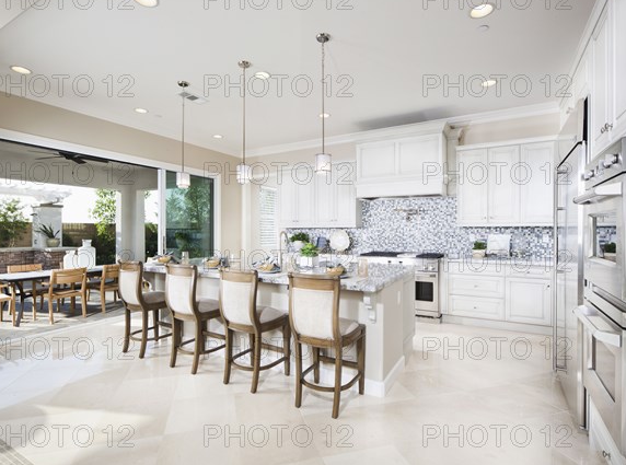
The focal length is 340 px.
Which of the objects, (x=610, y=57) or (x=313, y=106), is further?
(x=313, y=106)

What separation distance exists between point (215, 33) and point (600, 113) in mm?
2781

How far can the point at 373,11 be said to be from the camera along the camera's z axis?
2.48m

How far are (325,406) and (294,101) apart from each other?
334 cm

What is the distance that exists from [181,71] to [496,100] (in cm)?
362

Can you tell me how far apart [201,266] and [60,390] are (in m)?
1.51

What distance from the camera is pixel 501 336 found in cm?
411

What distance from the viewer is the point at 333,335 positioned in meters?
2.34

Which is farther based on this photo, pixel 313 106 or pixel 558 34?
pixel 313 106

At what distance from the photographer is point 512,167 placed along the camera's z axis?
4379 millimetres

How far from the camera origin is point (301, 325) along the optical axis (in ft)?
8.10

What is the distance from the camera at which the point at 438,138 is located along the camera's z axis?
4532 millimetres

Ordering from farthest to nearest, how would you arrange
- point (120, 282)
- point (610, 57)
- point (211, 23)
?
point (120, 282), point (211, 23), point (610, 57)

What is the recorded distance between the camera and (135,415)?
241 centimetres

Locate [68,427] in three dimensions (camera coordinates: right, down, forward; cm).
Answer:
(-162, 129, 228)

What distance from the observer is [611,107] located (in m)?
1.95

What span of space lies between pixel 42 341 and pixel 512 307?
5610 mm

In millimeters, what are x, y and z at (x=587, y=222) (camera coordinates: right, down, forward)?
(1648, -60, 2079)

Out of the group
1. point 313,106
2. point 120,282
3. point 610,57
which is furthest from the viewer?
point 313,106

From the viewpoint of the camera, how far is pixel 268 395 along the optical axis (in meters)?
2.70

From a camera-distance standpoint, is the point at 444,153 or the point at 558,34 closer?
the point at 558,34

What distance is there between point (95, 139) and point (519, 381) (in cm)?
537

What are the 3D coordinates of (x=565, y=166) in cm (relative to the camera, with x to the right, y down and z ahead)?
(181, -47, 247)
